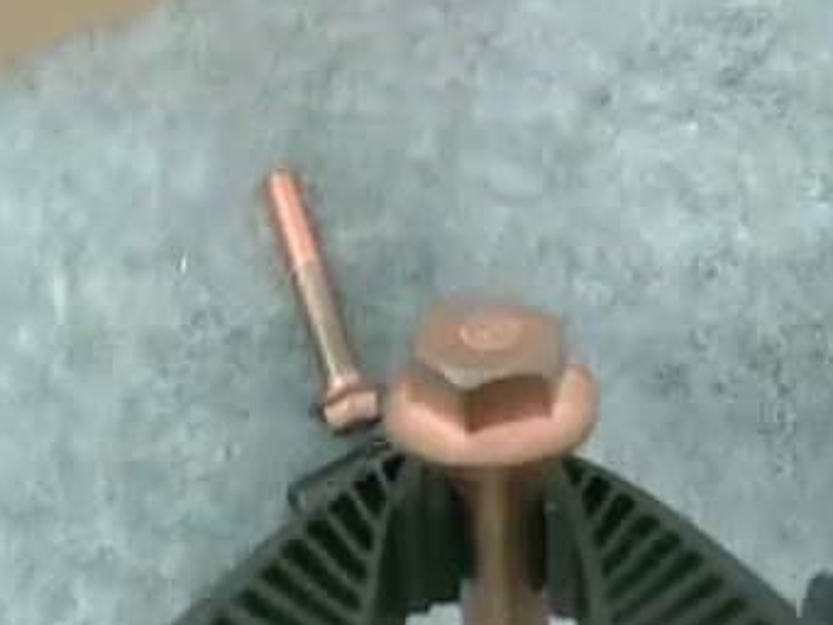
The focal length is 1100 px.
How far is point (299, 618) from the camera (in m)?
0.095
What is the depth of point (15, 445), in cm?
26.4
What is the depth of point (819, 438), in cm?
35.0
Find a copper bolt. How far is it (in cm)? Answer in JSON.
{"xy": [348, 406], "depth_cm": 28.3}
